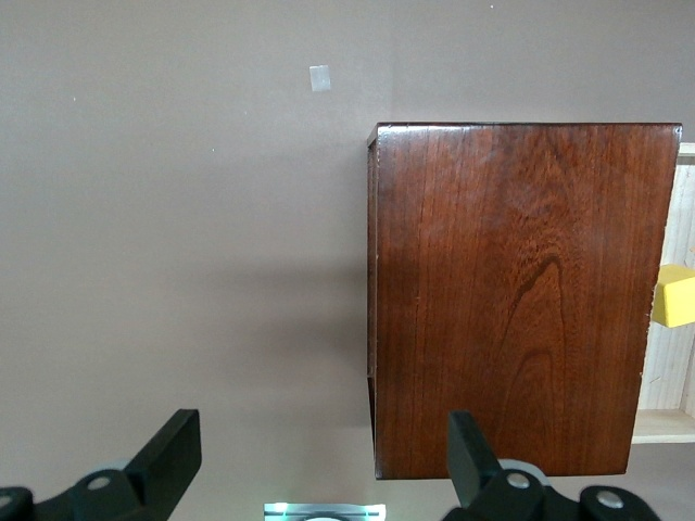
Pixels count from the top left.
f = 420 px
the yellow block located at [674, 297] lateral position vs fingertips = 34.2 cm to the right
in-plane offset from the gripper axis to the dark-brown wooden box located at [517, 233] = 15.6 cm to the right; 7.2 cm up
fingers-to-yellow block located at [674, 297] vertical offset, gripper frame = 0.5 cm up
